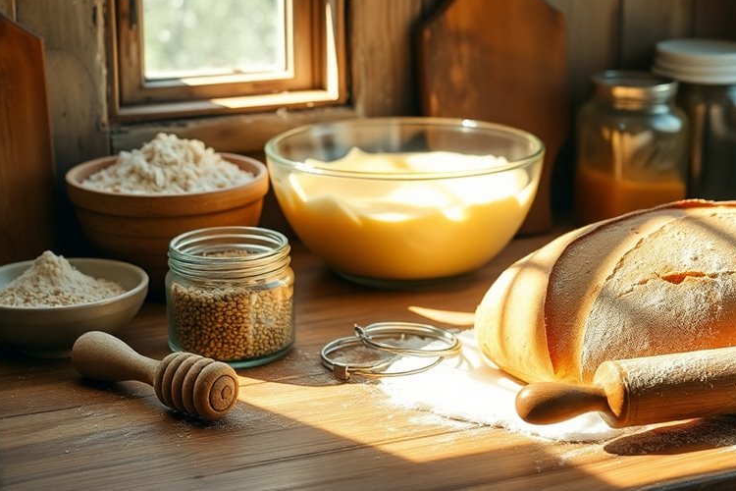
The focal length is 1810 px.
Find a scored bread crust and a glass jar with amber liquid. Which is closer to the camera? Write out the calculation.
Scored bread crust: at (675, 289), depth: about 130.2 cm
Glass jar with amber liquid: at (629, 145), depth: about 162.2 cm
Depths: 130.2 < 162.2
Closer to the camera: scored bread crust
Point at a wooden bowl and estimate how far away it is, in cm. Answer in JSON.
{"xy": [160, 213], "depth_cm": 142.7}
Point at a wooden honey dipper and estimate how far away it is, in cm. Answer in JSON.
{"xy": [165, 374], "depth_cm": 125.2}
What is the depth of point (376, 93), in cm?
163.8
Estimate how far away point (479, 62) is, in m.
1.649
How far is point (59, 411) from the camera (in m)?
1.267
